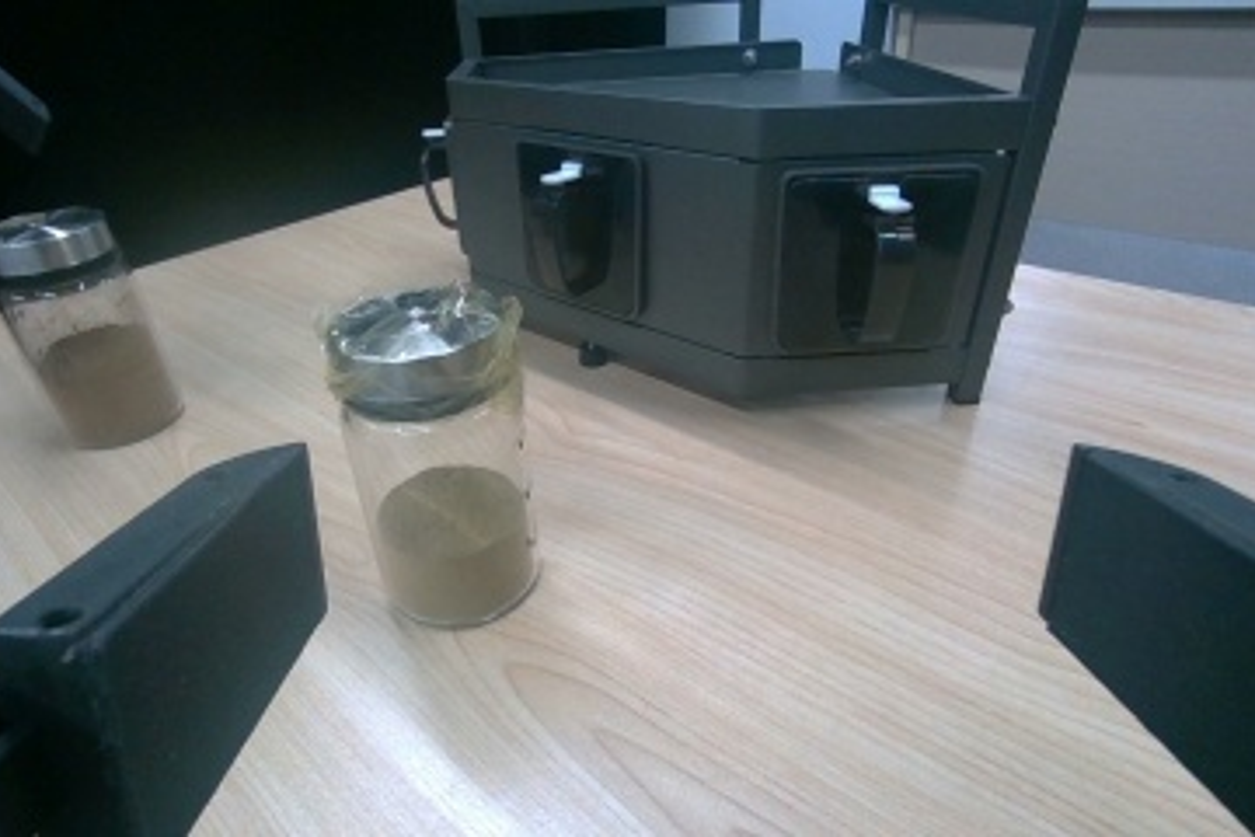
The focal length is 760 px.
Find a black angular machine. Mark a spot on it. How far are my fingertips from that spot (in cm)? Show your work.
Where the fingertips would meet: at (672, 462), depth ~ 11.2 cm
Black angular machine: at (747, 210), depth ~ 34.0 cm
Forward = object depth - fingertip depth = 34.0 - 11.2 = 22.8 cm
Right of the fingertips ~ 5.2 cm
Down from the fingertips ~ -9.9 cm
Straight-line distance = sqrt(forward**2 + right**2 + down**2) = sqrt(22.8**2 + 5.2**2 + (-9.9)**2) = 25.4 cm
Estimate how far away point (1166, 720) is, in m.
0.079
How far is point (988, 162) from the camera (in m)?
0.325
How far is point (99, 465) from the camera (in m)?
0.400
